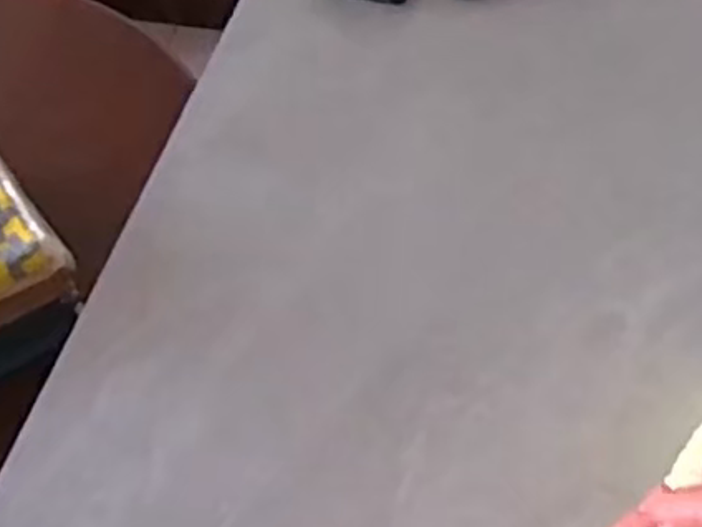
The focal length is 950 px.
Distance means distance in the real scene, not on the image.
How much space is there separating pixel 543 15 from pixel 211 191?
0.880 ft

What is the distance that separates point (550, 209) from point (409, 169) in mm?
90

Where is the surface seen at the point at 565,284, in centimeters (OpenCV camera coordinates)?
(12.2, 1.2, 53.8)

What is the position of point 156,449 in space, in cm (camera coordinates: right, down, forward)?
(-9.7, 9.3, 48.4)

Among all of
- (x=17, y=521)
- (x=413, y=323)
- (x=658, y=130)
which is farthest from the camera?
(x=658, y=130)

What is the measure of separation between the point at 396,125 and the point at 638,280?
18.3cm

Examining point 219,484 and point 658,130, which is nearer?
point 219,484

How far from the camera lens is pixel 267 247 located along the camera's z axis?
557mm

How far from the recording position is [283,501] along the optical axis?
46.9cm

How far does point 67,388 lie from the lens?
50.2cm

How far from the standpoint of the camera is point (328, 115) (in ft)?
2.030

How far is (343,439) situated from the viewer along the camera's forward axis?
0.488 metres

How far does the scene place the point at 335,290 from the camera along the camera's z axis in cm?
54.2

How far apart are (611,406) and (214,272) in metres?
0.230

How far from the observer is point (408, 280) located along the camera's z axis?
546mm

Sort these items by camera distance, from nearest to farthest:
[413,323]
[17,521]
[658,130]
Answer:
[17,521] < [413,323] < [658,130]

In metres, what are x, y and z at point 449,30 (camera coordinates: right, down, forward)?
(0.069, -0.162, 0.655)

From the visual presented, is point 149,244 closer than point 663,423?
No

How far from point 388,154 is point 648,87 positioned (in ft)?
0.594

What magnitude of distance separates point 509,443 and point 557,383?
0.145 ft

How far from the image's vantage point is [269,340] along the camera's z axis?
1.715 feet

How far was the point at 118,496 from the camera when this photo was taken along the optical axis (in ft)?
1.543

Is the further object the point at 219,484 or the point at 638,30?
the point at 638,30
